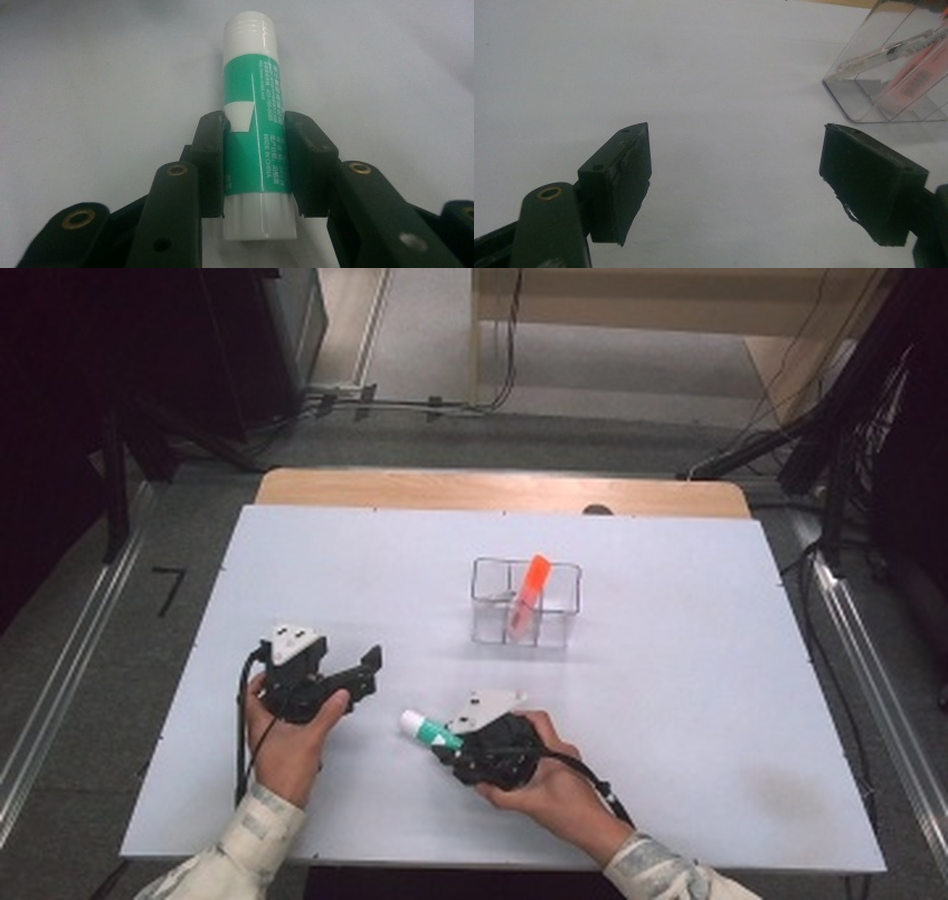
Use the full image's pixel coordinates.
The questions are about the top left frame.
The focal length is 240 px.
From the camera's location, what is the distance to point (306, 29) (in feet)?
0.451

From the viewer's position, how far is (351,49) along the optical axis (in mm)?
132

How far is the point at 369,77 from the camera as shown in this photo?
125 millimetres

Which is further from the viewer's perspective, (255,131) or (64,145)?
(64,145)

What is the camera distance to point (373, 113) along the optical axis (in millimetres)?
116

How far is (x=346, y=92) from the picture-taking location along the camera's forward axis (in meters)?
0.121

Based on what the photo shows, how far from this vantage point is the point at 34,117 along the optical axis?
0.364 feet

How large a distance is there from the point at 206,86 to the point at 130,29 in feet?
0.189

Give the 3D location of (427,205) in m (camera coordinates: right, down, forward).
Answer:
(0.079, 0.029, 0.099)

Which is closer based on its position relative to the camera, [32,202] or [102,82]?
[32,202]

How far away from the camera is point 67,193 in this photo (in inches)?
3.87

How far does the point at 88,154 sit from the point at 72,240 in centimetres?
6.6

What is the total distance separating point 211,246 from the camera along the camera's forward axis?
92mm

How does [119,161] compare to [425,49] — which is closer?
[119,161]

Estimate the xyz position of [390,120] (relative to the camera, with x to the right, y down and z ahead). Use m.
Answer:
(0.074, -0.007, 0.115)

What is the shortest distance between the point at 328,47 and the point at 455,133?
7.3cm

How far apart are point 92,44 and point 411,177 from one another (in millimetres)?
168
